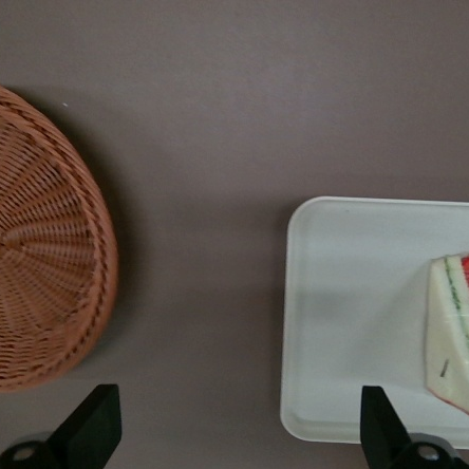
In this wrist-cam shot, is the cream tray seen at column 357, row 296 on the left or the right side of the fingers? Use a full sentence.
For alignment with the cream tray, the direction of travel is right.
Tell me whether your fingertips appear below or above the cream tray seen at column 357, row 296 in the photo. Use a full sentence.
In the photo, the fingertips are below the cream tray seen at column 357, row 296.
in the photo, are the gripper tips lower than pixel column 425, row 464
No.
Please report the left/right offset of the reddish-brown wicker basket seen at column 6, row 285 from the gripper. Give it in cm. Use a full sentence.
The off-center distance of the reddish-brown wicker basket from the gripper centerline is 25.3 centimeters to the left.
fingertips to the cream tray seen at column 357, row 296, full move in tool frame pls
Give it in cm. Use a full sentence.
Shift 9.6 centimeters to the right, 2.5 centimeters down and 24.0 centimeters forward.
